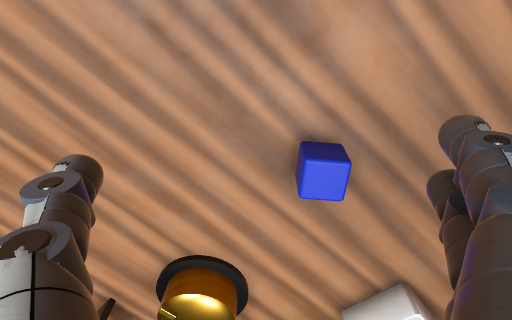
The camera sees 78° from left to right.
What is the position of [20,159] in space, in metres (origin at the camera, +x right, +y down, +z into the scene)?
(-0.259, -0.001, 0.350)

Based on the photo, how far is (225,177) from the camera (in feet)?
1.159

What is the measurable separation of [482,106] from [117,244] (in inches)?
17.14

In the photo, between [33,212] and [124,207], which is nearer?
[33,212]

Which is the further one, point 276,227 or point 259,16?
point 276,227

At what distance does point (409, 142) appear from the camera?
12.92 inches

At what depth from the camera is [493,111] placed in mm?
311

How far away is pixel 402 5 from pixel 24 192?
0.297m

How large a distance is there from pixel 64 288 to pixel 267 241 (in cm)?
33.9

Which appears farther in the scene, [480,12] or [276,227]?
[276,227]

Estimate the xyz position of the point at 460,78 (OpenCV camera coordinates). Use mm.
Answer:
(191, -76, 298)

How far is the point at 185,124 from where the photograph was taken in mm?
326

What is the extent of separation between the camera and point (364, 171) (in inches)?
13.58

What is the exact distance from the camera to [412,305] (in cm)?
38.4

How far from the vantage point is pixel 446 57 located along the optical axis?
28.9cm

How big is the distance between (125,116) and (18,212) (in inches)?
7.73

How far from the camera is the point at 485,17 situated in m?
0.274

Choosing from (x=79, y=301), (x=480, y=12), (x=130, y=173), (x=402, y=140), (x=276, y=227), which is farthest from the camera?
(x=276, y=227)

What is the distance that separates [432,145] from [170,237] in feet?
1.036

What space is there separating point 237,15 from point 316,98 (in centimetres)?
10.5

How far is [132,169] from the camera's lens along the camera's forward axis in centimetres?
35.2

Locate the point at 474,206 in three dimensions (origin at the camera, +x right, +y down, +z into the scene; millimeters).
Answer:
(54, 11, 78)

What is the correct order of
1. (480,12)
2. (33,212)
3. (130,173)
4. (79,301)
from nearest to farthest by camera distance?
(79,301), (33,212), (480,12), (130,173)
